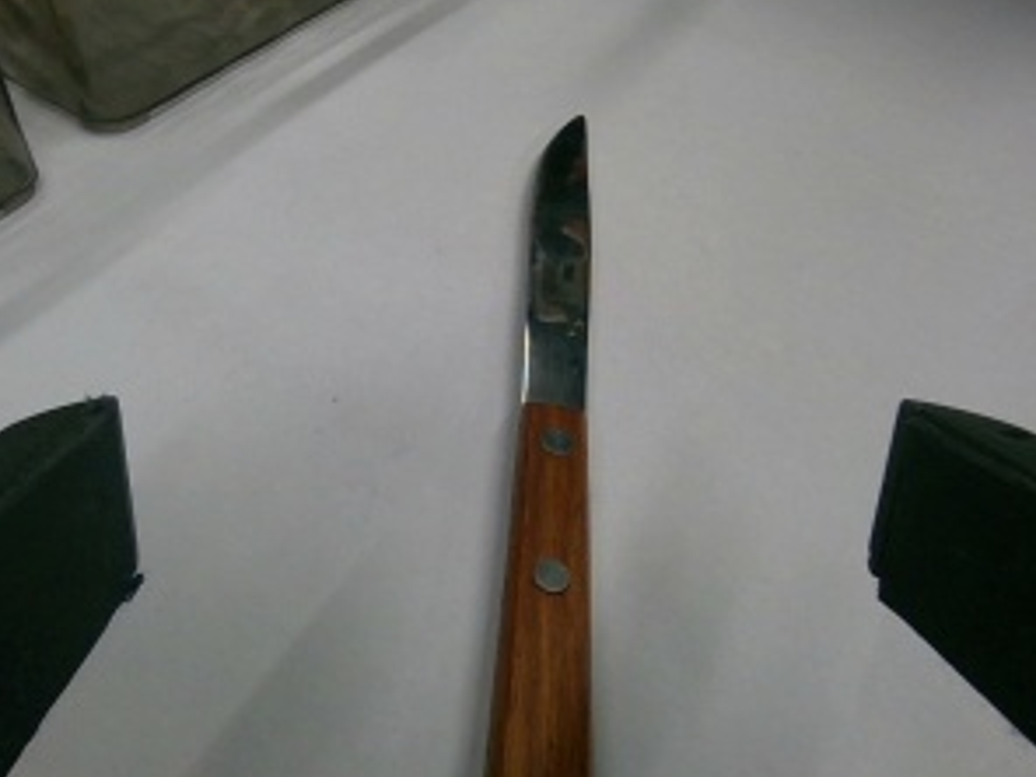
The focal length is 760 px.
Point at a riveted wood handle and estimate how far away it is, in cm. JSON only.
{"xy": [540, 761], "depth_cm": 10.5}
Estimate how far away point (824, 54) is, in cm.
27.2
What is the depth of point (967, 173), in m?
0.232
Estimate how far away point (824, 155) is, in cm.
23.0
